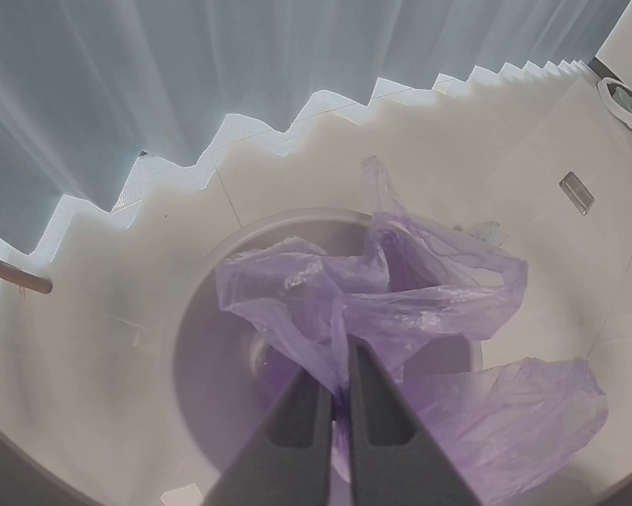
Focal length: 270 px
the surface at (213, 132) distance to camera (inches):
18.6
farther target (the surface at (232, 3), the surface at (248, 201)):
surface at (248, 201)
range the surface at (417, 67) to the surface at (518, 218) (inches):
17.5
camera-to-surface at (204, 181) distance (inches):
19.5
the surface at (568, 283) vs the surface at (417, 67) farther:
surface at (417, 67)
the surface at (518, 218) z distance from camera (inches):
19.9
